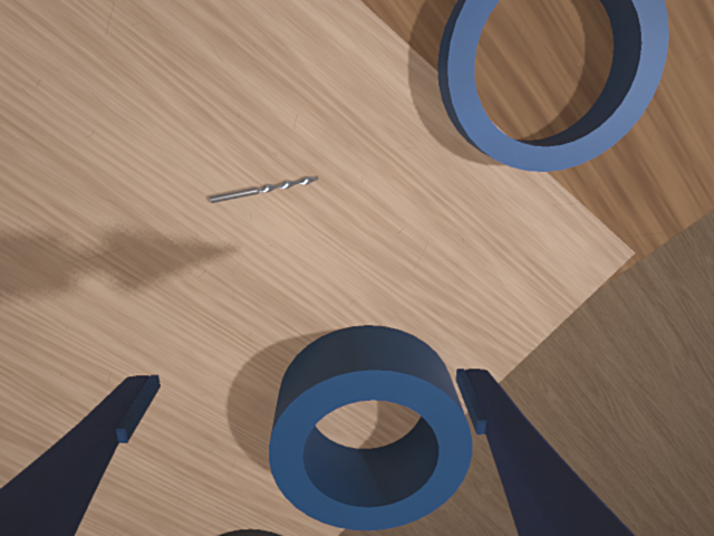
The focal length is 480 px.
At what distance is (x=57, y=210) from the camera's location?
0.260 m

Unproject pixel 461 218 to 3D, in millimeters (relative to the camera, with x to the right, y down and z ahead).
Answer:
(58, -28, 271)

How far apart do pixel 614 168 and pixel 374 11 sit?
15.2 centimetres

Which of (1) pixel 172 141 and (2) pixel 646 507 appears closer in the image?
(1) pixel 172 141

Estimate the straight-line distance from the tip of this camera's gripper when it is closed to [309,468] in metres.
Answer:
0.167

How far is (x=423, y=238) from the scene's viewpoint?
27.4 cm

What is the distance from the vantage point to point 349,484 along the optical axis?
29.8 centimetres

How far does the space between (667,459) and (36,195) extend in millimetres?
1825

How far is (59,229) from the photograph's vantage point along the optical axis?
0.867 ft

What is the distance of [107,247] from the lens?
26.9cm

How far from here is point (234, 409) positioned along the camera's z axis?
31.3cm

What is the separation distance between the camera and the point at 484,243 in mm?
277

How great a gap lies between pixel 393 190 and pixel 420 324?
8.5cm

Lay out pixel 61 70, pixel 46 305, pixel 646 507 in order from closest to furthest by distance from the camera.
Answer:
pixel 61 70 < pixel 46 305 < pixel 646 507

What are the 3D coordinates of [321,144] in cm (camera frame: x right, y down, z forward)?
(-1.8, -6.4, 25.3)

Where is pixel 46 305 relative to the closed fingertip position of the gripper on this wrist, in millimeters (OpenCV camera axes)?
(-166, -9, 142)

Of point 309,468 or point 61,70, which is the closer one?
point 61,70

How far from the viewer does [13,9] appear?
225mm

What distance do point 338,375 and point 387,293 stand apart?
2.41 inches

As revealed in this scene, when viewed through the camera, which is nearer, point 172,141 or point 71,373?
point 172,141

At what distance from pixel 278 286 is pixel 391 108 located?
0.383 feet

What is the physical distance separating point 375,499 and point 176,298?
16.7 cm

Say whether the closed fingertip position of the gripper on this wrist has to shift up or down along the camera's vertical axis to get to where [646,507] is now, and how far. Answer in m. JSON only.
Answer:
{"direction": "down", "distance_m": 0.758}

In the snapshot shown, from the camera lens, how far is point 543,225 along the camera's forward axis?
274 mm

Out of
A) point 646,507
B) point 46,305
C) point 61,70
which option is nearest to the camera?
point 61,70

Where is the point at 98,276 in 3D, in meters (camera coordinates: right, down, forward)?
(-0.147, 0.005, 0.275)
